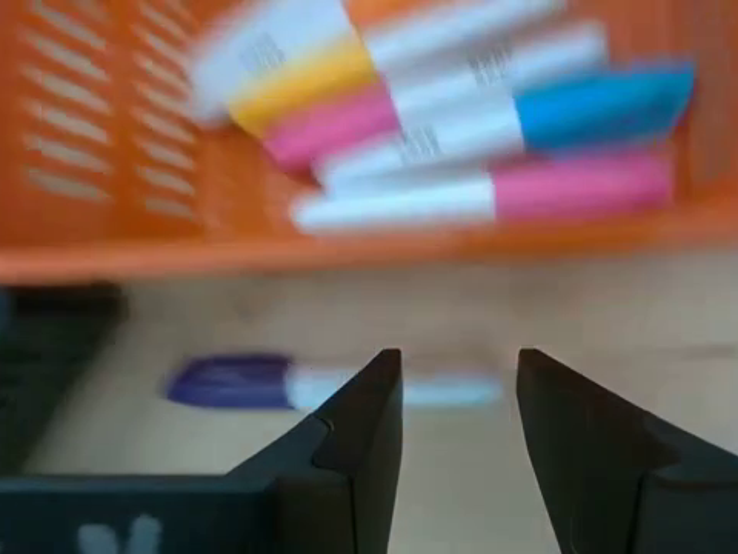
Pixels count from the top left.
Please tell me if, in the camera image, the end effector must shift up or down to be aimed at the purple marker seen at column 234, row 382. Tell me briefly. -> Needs to go down.
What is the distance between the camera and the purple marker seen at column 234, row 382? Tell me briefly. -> Looks like 130 mm.
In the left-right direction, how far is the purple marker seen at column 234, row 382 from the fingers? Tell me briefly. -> 57 mm left.
